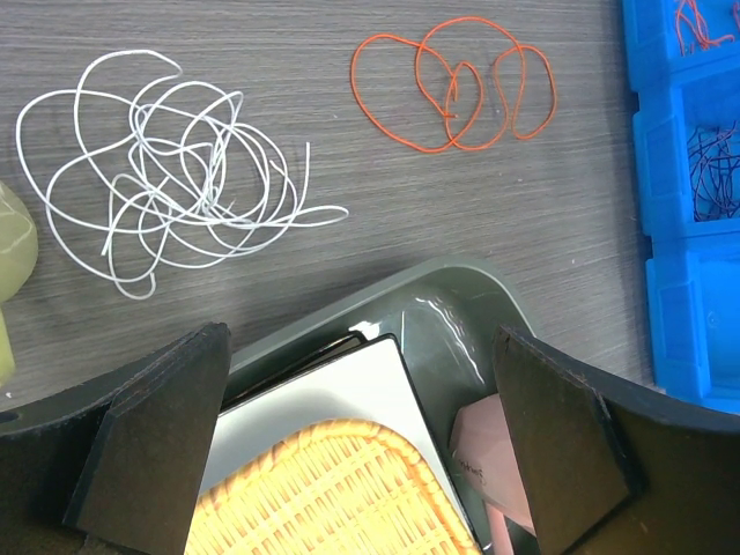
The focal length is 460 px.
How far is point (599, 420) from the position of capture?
0.273 feet

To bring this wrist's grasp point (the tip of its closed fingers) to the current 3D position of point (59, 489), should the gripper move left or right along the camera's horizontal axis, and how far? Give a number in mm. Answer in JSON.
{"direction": "left", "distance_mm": 43}

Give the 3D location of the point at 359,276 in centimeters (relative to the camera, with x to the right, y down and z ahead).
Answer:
(-0.9, -0.2, 33.7)

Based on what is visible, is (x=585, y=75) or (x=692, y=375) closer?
(x=692, y=375)

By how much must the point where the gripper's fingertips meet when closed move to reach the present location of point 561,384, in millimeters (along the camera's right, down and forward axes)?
(45, 5, -50)

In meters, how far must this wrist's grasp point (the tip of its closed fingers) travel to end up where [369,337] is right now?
0.181

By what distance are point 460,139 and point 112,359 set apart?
1.005ft

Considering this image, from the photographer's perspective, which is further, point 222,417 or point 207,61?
point 207,61

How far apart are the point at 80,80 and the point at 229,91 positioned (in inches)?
3.52

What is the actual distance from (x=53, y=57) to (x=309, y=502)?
0.998 ft

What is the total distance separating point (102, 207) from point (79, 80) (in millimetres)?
81

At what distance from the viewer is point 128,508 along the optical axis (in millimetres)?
87

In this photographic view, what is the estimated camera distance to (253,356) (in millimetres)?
240

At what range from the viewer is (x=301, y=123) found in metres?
0.331

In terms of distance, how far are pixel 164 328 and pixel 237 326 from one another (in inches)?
1.75

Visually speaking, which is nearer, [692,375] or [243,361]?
[243,361]

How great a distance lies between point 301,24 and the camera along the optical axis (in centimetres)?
33.8

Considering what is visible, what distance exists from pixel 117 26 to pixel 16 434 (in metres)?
0.316

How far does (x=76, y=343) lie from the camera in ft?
0.869

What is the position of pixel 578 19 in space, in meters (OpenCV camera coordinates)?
(0.209, -0.262, 0.451)

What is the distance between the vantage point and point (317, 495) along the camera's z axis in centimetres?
24.7

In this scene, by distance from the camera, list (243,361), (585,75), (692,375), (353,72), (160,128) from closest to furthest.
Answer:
(243,361) → (160,128) → (353,72) → (692,375) → (585,75)

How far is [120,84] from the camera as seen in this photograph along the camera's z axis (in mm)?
287

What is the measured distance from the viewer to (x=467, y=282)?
1.045 ft

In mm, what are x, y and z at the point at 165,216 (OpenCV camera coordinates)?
(-127, -39, 279)

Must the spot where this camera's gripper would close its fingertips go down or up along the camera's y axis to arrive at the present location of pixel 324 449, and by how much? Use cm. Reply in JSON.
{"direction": "down", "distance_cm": 7.4}

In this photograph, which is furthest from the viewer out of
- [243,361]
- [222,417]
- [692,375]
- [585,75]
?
[585,75]
